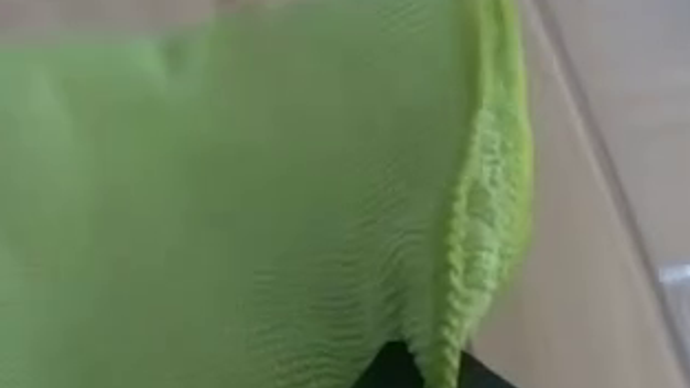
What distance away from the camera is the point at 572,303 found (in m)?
0.170

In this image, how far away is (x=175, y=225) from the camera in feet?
0.503

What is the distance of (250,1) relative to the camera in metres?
0.177

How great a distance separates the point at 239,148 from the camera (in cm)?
15.9

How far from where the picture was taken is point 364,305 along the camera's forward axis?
0.125 m

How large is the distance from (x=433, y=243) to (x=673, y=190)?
104 mm

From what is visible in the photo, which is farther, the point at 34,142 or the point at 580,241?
the point at 580,241

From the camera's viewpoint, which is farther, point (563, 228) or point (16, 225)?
point (563, 228)

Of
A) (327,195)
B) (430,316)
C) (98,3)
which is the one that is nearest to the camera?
(430,316)

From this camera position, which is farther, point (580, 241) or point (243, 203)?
point (580, 241)

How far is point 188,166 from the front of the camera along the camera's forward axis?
15.8 centimetres

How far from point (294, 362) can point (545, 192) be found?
81 mm

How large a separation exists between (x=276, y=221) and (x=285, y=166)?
12mm

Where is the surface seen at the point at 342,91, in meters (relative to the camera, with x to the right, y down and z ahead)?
(0.000, -0.022, 0.156)

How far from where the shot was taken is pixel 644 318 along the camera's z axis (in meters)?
0.172

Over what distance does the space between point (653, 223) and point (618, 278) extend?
0.75 inches

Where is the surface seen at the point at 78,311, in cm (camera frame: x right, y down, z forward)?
(-5.4, 2.4, 14.5)

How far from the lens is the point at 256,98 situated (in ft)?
0.537

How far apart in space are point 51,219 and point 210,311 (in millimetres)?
38

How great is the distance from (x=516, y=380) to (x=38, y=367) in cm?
10.2

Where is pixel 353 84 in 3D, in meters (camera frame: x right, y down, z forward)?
(0.002, -0.023, 0.155)

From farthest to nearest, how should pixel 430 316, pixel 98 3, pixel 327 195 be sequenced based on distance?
pixel 98 3
pixel 327 195
pixel 430 316

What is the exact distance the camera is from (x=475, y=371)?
9.2cm
